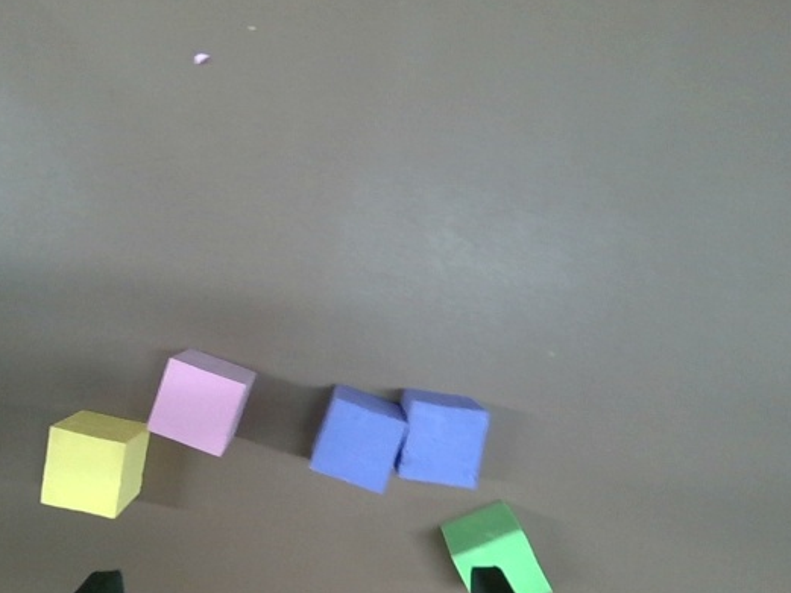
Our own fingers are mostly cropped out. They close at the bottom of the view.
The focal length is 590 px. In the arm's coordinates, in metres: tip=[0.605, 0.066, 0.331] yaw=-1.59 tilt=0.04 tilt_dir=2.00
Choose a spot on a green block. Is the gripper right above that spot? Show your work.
Green block: pixel (497, 548)
Going straight down, the gripper lands at: (336, 379)
Error right in the image ≈ 0.125 m
Error up in the image ≈ -0.123 m
Image right, in the arm's axes = (cos(yaw), sin(yaw)) = (cos(-1.59), sin(-1.59)) = (-0.019, -1.000)
Image up, in the arm's axes = (-sin(yaw), cos(yaw)) = (1.000, -0.019)
Move = error right × image right + error up × image up = 0.125 × (-0.019, -1.000) + (-0.123) × (1.000, -0.019) = (-0.125, -0.123) m
New position = tip + move = (0.605, 0.066) + (-0.125, -0.123) = (0.480, -0.057) m
Distance to move = √((-0.125)² + (-0.123)²) = 0.175 m
Lined up (within 0.02 m)? 0.175 ≥ 0.02, so no
